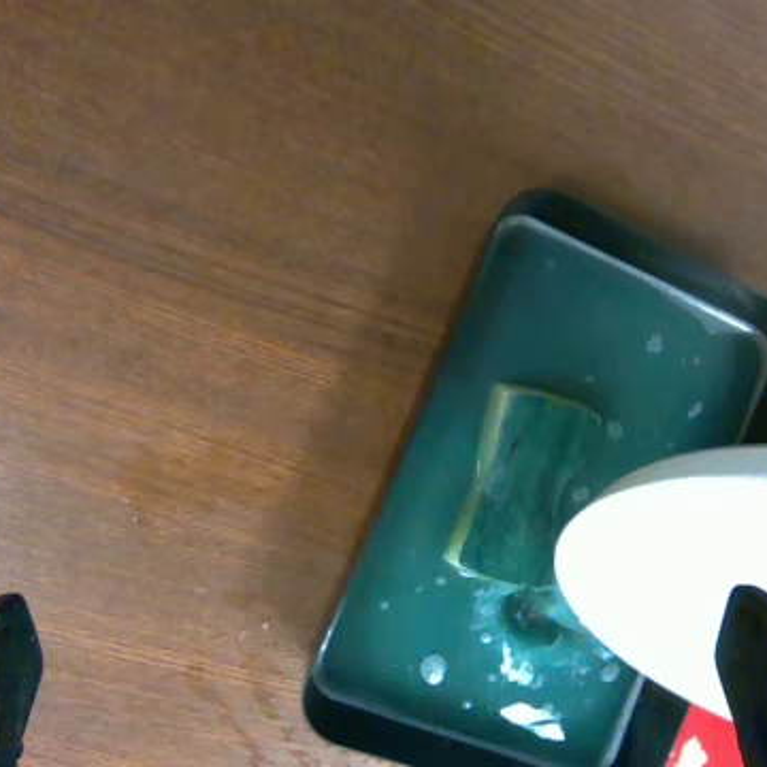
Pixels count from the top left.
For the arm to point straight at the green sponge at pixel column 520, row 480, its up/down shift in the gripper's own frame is 12.4 centimetres down.
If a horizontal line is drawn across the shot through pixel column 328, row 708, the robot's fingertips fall above it.
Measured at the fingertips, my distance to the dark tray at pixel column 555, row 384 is 27.9 centimetres.
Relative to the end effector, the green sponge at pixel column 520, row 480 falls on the right.
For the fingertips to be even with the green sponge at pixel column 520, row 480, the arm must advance 22.0 centimetres.
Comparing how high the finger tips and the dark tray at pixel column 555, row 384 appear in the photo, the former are lower.
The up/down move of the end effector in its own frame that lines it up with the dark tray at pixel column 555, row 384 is 8.5 centimetres down.
